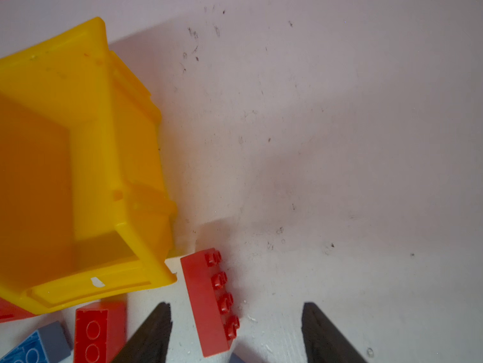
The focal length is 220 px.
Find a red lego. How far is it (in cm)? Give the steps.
Position in the image: (212, 301)
Edge pixels: (191, 307), (232, 297)
Size in the image = √((232 − 191)² + (307 − 297)²) = 42 px
True size ≈ 3.1 cm
Depth = focal length × true size / size in the image = 220 × 3.1 / 42 = 16.2 cm
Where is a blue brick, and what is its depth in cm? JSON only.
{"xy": [28, 361], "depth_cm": 18.2}
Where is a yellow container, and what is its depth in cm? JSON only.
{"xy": [67, 210], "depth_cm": 20.4}
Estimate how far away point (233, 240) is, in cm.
18.6
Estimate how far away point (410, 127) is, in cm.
17.4
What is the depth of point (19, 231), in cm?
16.5
